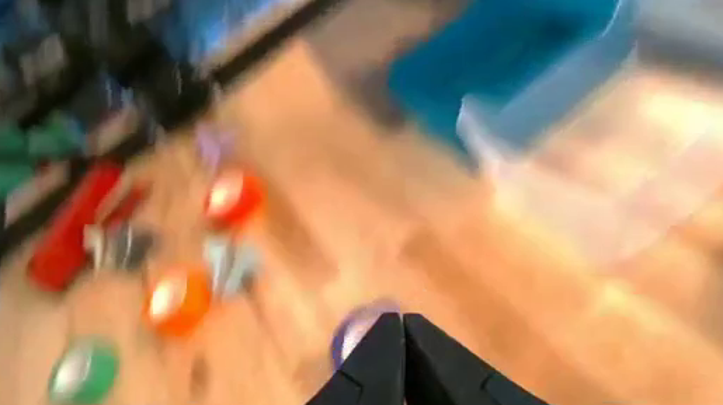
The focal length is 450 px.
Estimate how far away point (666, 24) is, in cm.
35.9
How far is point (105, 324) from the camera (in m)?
0.49
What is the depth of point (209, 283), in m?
0.45
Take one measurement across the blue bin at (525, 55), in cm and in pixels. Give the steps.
Actual span: about 19.0 cm
Edges: (389, 75), (609, 75)
Span in the image = 609 - 389 = 220 px
